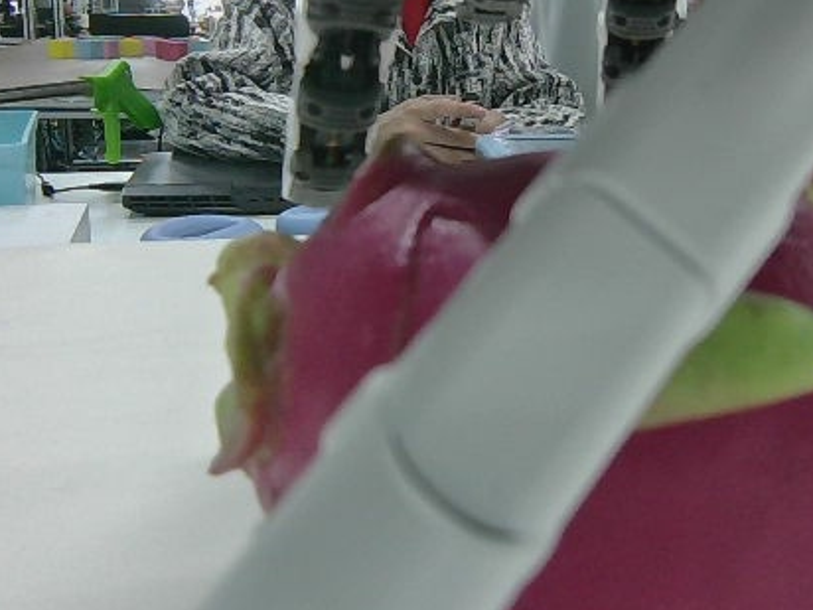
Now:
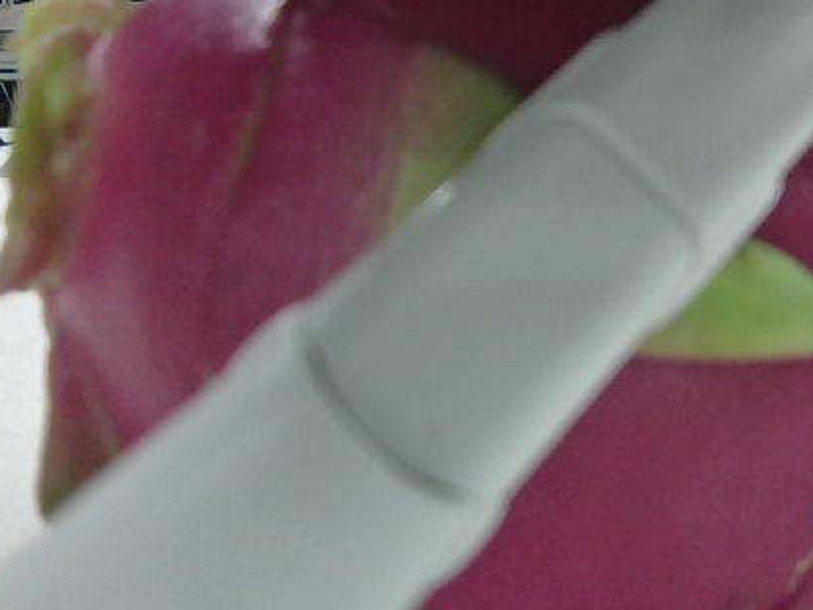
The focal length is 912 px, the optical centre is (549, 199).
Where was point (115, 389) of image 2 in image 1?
hidden
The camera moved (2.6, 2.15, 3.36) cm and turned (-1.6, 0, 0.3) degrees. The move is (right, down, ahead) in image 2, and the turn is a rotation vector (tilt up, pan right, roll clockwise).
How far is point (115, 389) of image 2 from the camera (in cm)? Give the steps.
In image 1: hidden, so can't triangulate
Depth by eye ≈ 9.6 cm
